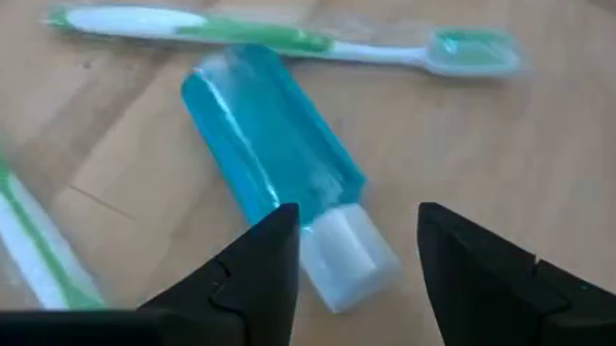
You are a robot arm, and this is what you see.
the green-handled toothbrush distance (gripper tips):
4 in.
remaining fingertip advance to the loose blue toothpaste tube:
1 in.
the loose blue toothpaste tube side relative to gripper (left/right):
Left.
